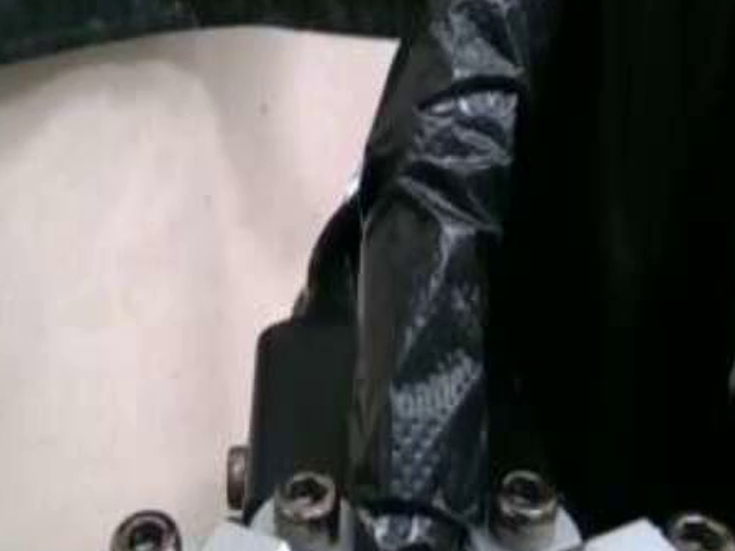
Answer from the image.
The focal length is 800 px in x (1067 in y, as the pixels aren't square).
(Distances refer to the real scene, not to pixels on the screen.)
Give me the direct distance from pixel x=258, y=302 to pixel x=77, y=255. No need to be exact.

108 millimetres

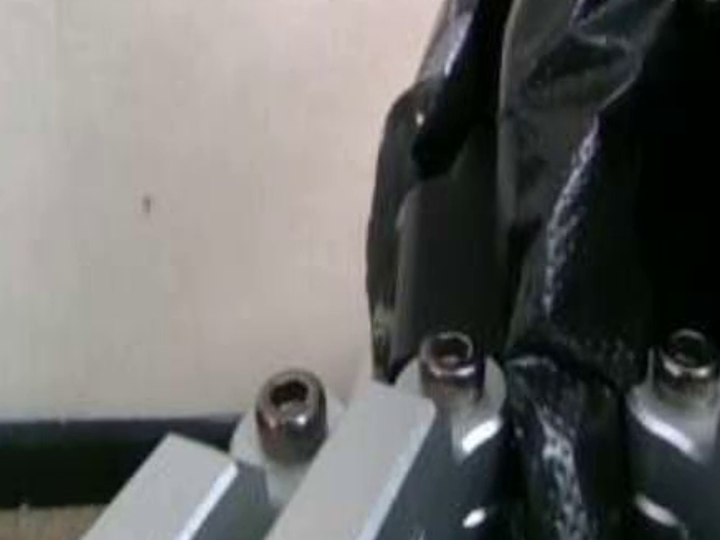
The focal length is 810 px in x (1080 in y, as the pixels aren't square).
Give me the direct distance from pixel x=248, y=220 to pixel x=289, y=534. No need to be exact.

343 millimetres

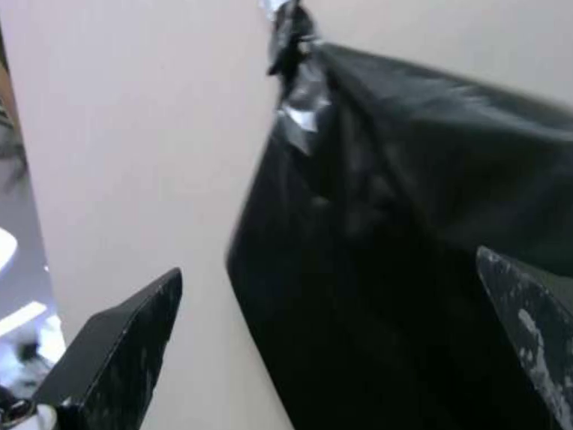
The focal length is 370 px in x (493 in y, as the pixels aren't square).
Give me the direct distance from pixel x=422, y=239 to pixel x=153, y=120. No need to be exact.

369 millimetres

